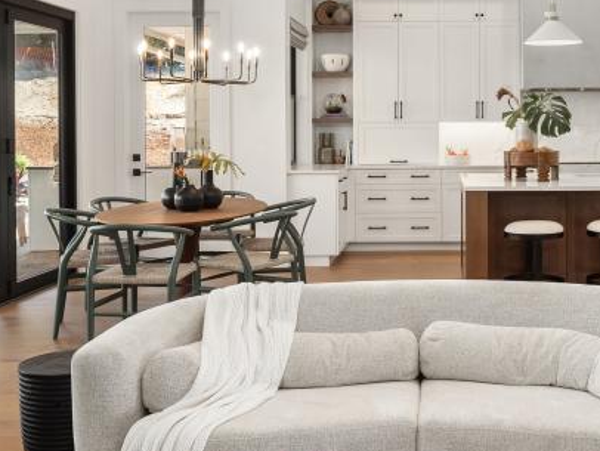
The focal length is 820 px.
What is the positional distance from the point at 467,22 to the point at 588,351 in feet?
18.7

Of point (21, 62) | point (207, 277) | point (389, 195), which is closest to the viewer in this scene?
point (207, 277)

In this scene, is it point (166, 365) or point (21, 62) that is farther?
point (21, 62)

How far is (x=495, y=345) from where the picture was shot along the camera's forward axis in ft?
9.26

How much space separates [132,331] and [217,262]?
220cm

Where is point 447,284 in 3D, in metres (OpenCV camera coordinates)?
(0.56, 0.22, 3.08)

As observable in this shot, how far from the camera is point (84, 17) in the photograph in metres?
6.91

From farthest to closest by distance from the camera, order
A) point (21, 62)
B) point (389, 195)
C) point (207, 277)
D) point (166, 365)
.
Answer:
point (389, 195) > point (21, 62) > point (207, 277) > point (166, 365)

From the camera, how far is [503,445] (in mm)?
2405

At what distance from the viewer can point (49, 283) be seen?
675 centimetres

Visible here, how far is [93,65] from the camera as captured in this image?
7.03 metres

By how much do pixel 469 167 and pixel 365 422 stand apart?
5536 millimetres

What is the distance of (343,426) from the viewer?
2.48 metres

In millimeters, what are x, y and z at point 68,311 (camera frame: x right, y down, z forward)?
(-1462, 532, 5802)

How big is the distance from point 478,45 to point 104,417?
20.1 feet

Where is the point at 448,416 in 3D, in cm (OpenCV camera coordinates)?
(45, 57, 249)

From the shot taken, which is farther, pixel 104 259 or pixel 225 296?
pixel 104 259

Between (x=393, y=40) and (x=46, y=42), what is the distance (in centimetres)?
317

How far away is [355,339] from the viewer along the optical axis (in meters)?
2.95

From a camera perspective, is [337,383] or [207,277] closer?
[337,383]

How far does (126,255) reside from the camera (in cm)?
512

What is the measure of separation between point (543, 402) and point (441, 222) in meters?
5.31

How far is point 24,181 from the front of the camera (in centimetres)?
636
